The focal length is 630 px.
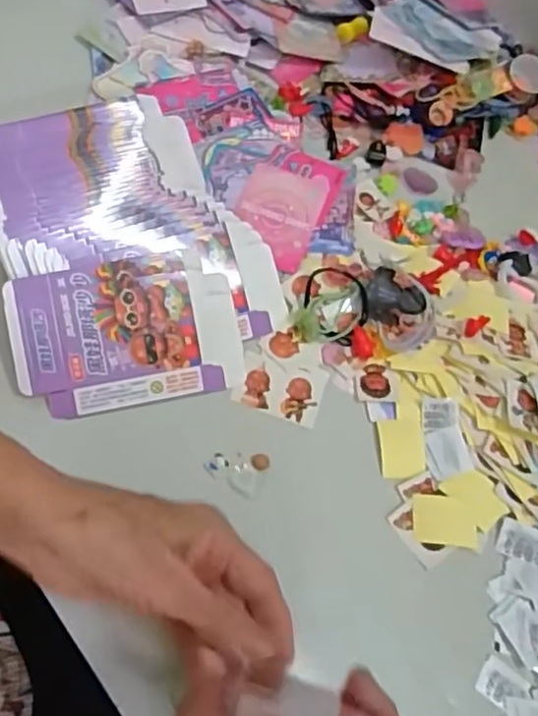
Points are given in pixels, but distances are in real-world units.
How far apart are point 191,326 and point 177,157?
4.96 inches

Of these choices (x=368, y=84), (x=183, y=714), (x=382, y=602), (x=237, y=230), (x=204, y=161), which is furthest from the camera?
(x=368, y=84)

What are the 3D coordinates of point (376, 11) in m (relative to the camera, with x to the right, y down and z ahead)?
(0.090, -0.312, 0.582)

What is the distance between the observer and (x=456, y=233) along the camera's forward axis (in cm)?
53.2

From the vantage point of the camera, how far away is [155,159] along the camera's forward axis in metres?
0.438

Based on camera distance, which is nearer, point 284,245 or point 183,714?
point 183,714

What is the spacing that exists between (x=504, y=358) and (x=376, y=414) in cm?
10.0

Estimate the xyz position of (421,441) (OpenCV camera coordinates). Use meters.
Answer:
(0.098, 0.056, 0.447)

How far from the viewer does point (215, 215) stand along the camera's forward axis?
1.452ft

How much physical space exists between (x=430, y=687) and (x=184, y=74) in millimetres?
488

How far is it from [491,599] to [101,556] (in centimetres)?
26.3

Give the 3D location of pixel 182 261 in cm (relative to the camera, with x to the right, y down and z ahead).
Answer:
(-6.2, -6.6, 42.4)

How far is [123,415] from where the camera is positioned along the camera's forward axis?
40.8cm

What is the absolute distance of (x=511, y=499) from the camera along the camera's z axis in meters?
0.441

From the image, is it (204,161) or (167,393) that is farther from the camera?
(204,161)

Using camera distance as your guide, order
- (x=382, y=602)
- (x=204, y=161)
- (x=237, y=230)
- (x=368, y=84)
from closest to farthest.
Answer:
(x=382, y=602), (x=237, y=230), (x=204, y=161), (x=368, y=84)

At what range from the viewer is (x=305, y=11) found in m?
0.603

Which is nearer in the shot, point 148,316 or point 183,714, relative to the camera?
point 183,714

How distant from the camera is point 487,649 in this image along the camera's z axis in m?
0.403

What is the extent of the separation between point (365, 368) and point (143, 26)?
36.2cm

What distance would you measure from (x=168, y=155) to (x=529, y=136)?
355 millimetres

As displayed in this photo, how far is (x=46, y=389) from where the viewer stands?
15.41 inches

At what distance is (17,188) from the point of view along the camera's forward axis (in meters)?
0.400
